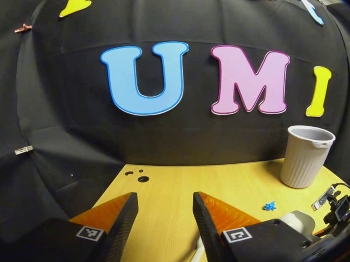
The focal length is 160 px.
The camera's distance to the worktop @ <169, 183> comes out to 23.8 in.
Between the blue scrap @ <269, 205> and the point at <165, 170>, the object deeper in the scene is the point at <165, 170>.
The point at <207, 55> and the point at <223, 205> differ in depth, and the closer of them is the point at <223, 205>.
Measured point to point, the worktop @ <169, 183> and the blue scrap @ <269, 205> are 16.0 in apart.
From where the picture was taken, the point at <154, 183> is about 23.8 in away.
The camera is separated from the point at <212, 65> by 17.8 in.
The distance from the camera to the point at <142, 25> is 15.5 in.
